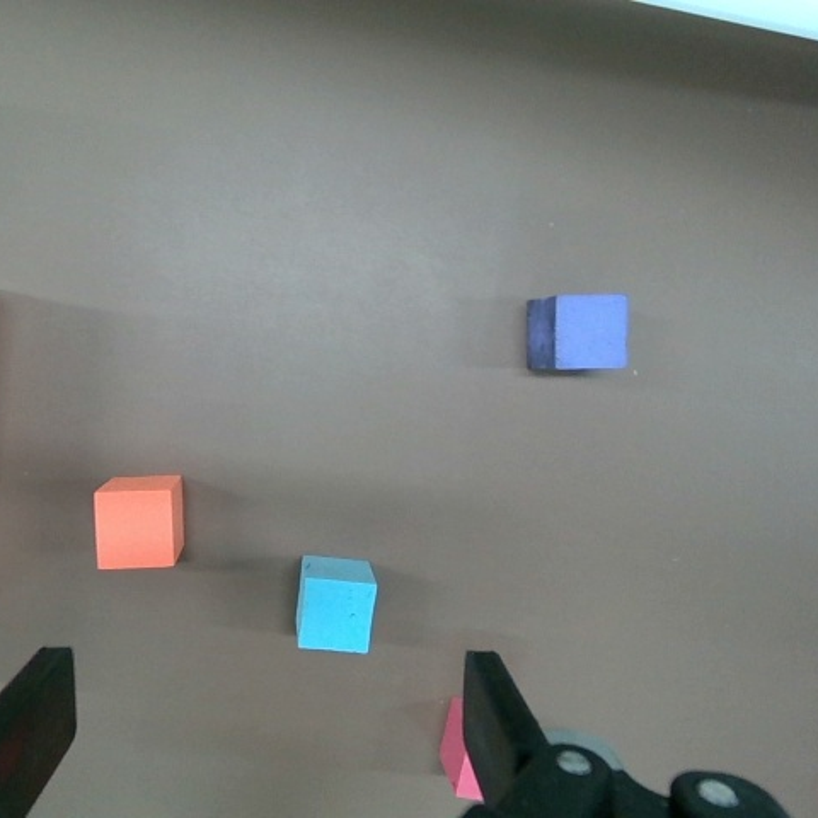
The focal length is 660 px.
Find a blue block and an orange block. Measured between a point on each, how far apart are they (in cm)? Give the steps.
Blue block: pixel (336, 597), depth ≈ 53.0 cm
Orange block: pixel (140, 510), depth ≈ 51.3 cm
Gap in the image plane ≈ 16.9 cm
Depth gap = 53.0 − 51.3 = 1.7 cm
Distance = √(gap in the image plane² + depth gap²) = √(16.9² + 1.7²) = 17.0 cm
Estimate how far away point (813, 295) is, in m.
0.591
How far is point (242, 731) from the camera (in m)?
0.599
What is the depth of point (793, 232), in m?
0.585
